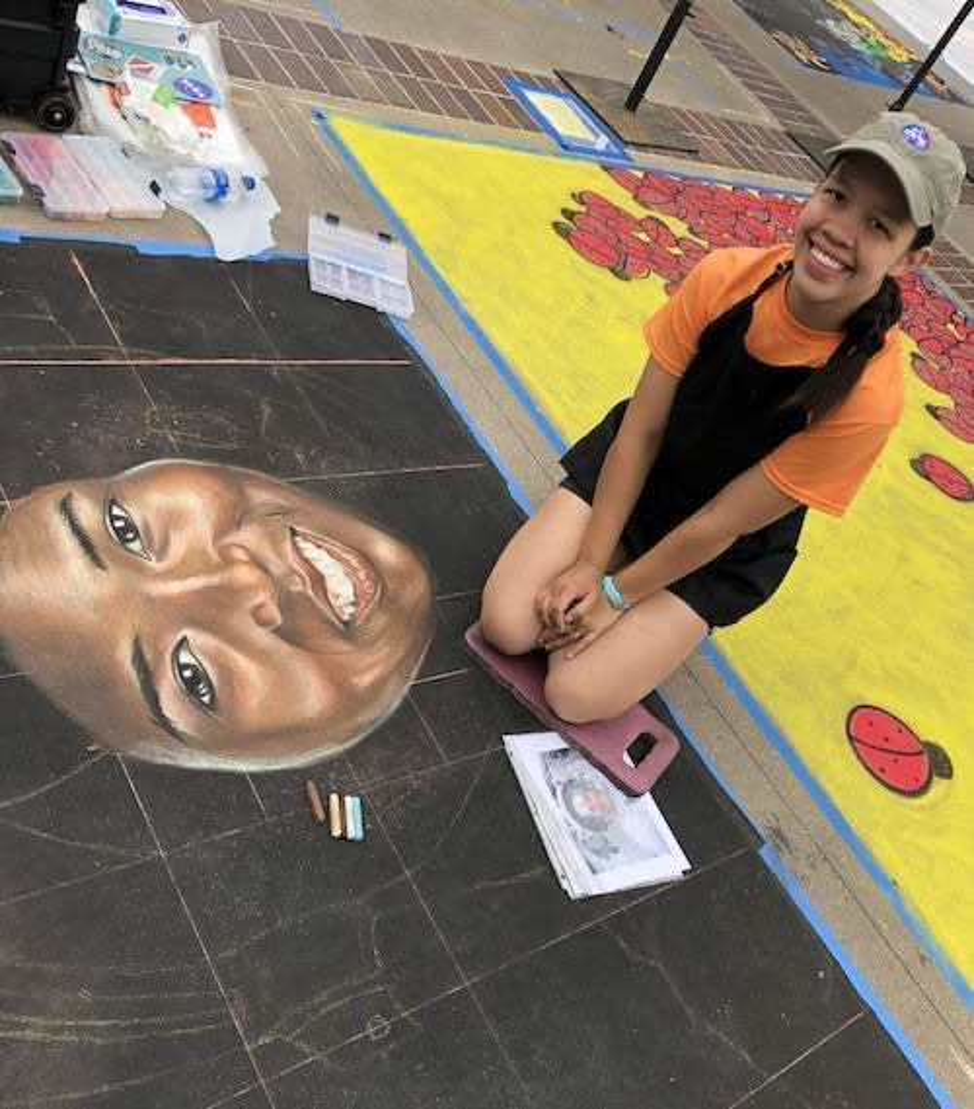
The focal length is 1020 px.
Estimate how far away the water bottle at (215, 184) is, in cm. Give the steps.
Opposite edges: (159, 184), (258, 184)
Real span ≈ 33.4 cm
Apparent span = 258 - 159 = 99 px
Depth = focal length · real span / apparent span = 1020 · 33.4 / 99 = 344.1 cm
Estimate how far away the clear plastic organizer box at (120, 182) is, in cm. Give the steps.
Opposite edges: (63, 137), (161, 217)
Real span ≈ 41.2 cm
Apparent span = √((161 - 63)² + (217 - 137)²) = 127 px
Depth = focal length · real span / apparent span = 1020 · 41.2 / 127 = 330.9 cm
